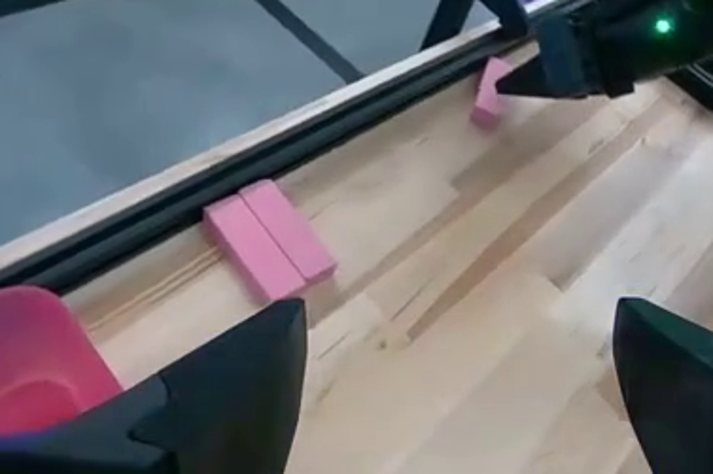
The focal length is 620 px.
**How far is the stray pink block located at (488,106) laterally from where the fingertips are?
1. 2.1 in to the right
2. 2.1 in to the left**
1. 2.1 in to the right

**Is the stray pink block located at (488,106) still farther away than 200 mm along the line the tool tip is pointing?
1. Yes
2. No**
1. Yes

